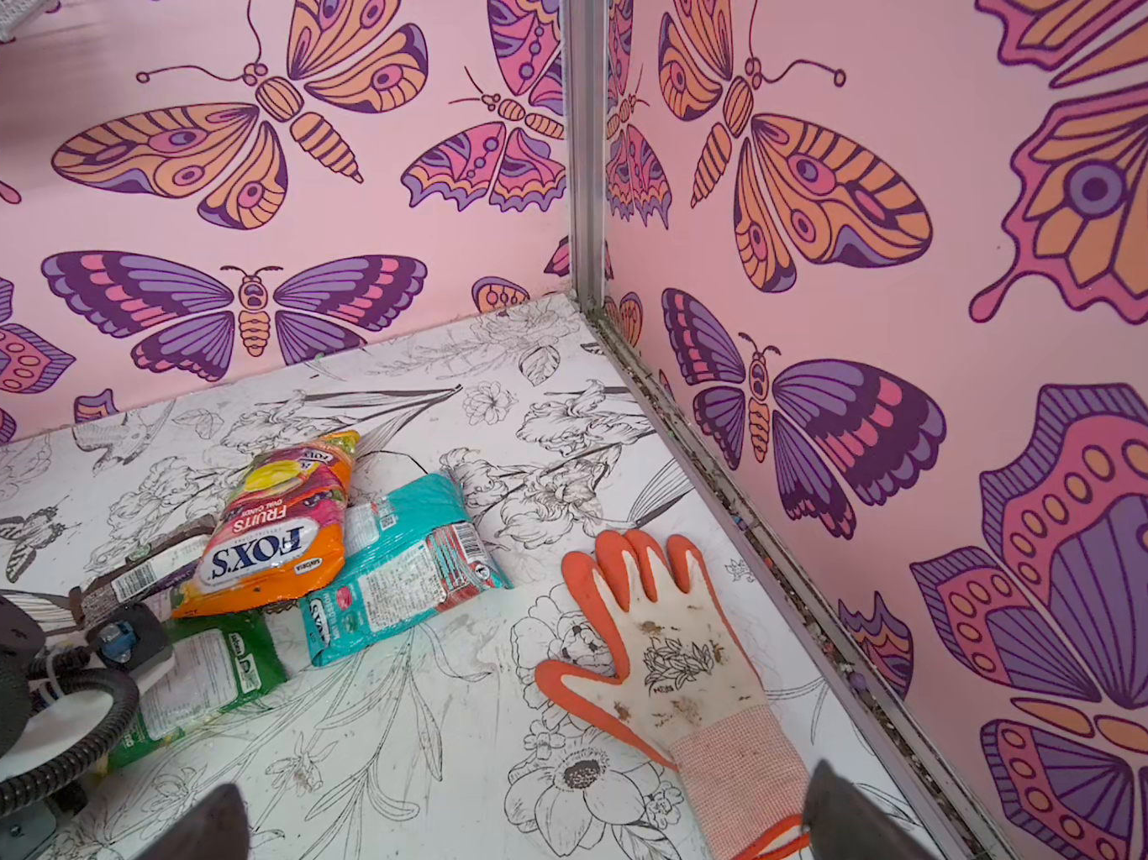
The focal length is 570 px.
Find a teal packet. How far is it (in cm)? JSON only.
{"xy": [419, 564], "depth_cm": 42.7}
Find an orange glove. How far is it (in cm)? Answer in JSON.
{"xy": [683, 701], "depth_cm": 35.8}
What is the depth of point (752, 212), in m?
0.415
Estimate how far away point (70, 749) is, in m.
0.283
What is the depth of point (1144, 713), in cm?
25.2
